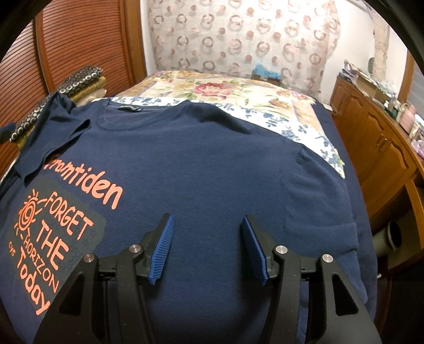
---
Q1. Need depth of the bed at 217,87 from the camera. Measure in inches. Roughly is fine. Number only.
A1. 40

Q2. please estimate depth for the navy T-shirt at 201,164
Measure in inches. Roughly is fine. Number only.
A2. 7

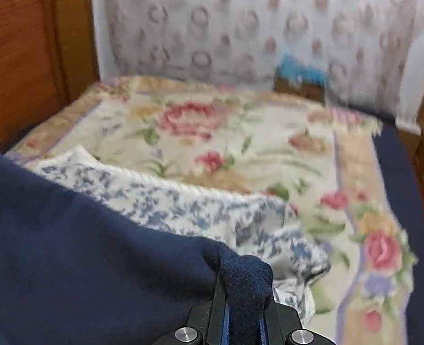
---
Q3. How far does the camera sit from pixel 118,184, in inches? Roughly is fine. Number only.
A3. 30

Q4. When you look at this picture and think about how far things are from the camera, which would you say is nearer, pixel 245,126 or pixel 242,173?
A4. pixel 242,173

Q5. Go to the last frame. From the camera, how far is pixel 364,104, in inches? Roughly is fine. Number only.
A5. 66

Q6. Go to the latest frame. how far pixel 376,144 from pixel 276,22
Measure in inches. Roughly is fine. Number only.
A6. 44

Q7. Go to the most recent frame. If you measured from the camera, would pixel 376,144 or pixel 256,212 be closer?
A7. pixel 256,212

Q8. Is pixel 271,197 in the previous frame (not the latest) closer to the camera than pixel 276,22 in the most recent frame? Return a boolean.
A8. true

